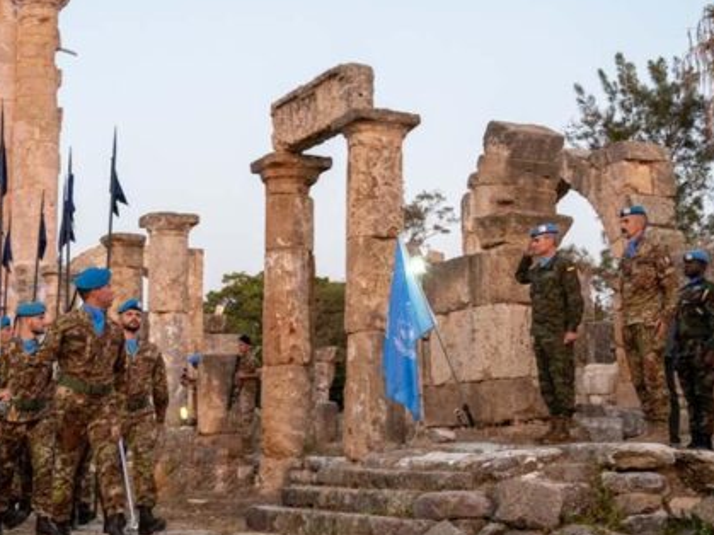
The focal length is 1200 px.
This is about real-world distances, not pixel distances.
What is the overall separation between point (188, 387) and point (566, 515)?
14061 mm

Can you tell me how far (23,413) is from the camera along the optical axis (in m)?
9.54

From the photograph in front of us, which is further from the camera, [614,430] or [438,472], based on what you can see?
[614,430]

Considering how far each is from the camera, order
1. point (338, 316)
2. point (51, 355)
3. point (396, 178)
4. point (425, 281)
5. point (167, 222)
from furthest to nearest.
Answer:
point (338, 316) > point (167, 222) > point (425, 281) > point (396, 178) > point (51, 355)

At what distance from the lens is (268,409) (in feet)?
43.0

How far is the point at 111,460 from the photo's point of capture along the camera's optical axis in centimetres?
823

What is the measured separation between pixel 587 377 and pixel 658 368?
8592 mm

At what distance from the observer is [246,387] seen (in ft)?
62.5

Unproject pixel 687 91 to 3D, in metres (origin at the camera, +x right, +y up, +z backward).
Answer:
(9.93, 5.32, -36.78)

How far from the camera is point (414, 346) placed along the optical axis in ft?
38.7

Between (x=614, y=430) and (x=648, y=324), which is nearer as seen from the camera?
(x=648, y=324)

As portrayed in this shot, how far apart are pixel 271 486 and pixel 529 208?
15.0ft

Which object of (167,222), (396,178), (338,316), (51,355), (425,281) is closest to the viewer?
(51,355)

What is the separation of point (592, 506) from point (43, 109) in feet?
47.7

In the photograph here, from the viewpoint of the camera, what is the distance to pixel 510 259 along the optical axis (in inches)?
529

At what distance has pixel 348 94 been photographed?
12.1 metres

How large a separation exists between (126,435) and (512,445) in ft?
10.9

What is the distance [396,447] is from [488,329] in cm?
273

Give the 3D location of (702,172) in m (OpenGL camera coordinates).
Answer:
(10.31, 2.83, -36.54)

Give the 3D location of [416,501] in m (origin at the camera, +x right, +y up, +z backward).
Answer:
(0.44, -1.73, -8.92)

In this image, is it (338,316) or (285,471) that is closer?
(285,471)

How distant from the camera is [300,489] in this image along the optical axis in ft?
35.9

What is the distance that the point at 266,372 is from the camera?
43.6ft
